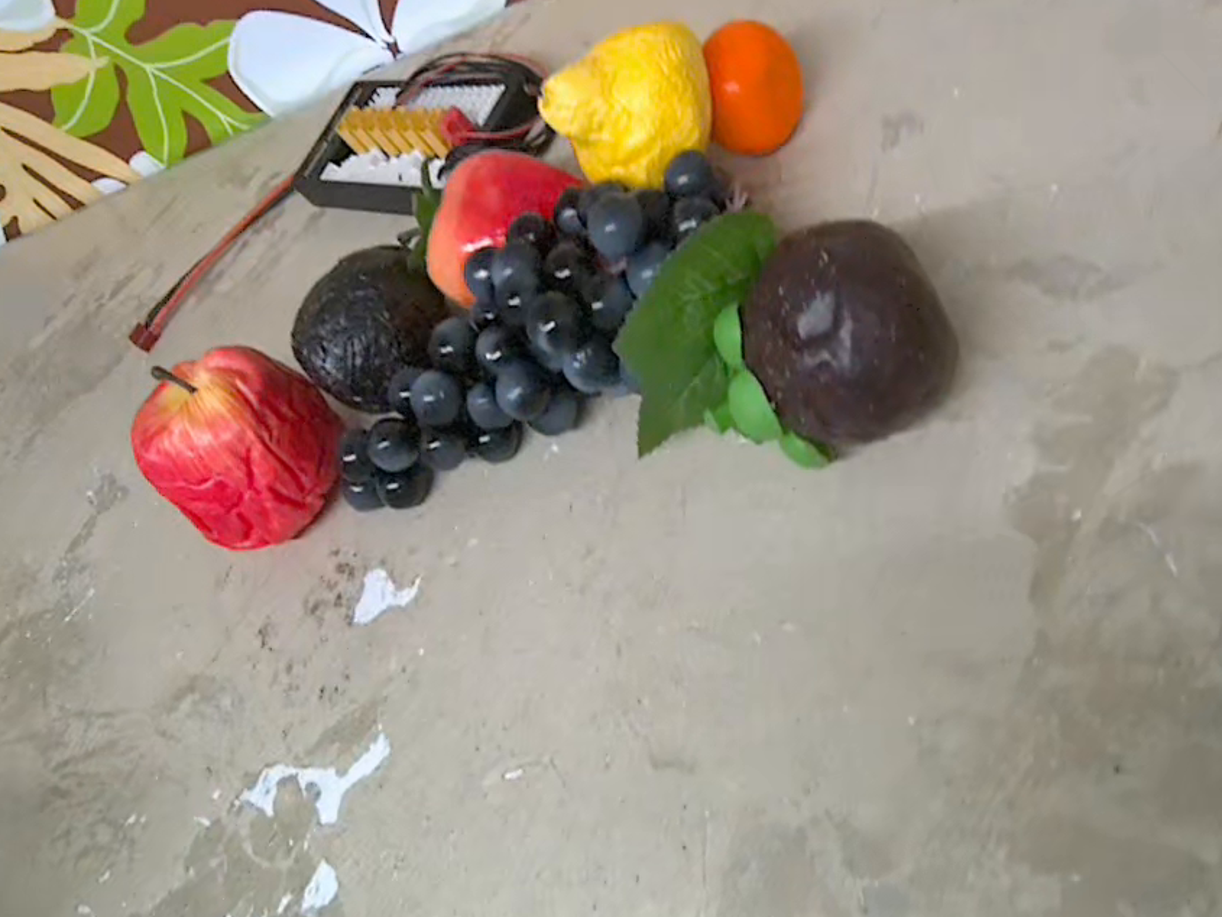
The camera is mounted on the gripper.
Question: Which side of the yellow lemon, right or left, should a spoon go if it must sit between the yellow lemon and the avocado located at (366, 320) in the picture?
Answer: Left.

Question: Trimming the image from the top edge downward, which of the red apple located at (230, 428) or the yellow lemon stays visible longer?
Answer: The red apple.

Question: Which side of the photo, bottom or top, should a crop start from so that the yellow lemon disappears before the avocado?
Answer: Top.

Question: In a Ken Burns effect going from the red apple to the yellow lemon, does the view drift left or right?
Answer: Right.

